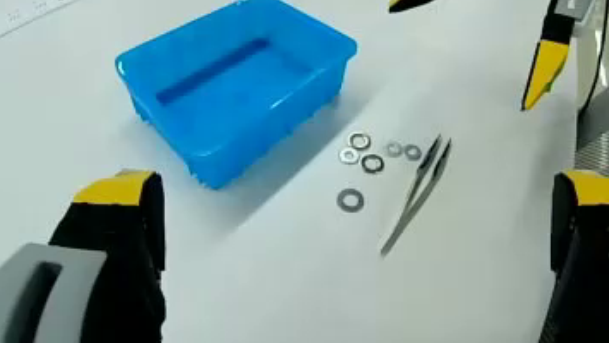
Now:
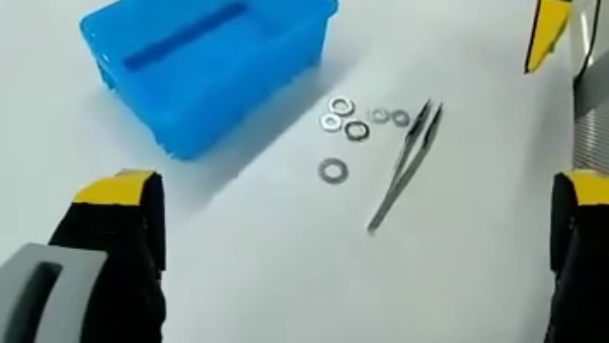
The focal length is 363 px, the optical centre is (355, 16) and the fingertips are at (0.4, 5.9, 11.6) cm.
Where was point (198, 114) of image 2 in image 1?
[228, 147]
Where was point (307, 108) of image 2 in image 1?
[327, 143]
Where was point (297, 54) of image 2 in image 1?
[318, 92]
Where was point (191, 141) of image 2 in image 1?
[221, 172]
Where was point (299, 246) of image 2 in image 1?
[318, 266]
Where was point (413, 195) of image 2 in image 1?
[423, 222]
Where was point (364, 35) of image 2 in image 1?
[380, 71]
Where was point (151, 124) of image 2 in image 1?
[186, 156]
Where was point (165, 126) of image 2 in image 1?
[198, 158]
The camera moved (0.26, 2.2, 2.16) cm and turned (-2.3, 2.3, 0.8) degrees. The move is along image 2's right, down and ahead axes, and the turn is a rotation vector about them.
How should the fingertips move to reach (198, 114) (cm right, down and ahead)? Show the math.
In image 1: (228, 147)
Lens distortion: too large to triangulate
Estimated depth ≈ 18.8 cm
Right of the camera ≈ -9.0 cm
Down from the camera ≈ 5.6 cm
Offset = (right, down, depth) − fingertips = (-9.0, 5.6, 18.8) − (0.4, 5.9, 11.6) = (-9.4, -0.3, 7.2) cm
Is that point where the fingertips would close? no
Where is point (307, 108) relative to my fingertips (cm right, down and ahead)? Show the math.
In image 1: (327, 143)
Lens distortion: too large to triangulate
Estimated depth ≈ 25.7 cm
Right of the camera ≈ -3.5 cm
Down from the camera ≈ 6.7 cm
Offset = (right, down, depth) − fingertips = (-3.5, 6.7, 25.7) − (0.4, 5.9, 11.6) = (-3.9, 0.8, 14.1) cm
Is that point where the fingertips would close? no
